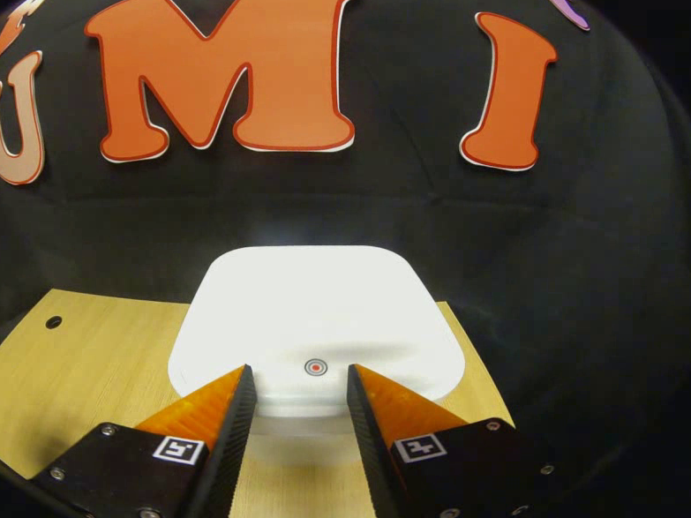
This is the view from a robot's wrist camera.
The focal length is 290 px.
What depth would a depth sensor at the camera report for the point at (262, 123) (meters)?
0.283 meters

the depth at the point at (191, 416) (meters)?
0.083 meters

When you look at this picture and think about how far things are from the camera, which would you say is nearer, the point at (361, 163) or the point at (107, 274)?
The point at (361, 163)

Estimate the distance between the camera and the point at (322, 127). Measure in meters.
0.299 meters

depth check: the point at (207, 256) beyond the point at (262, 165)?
Yes

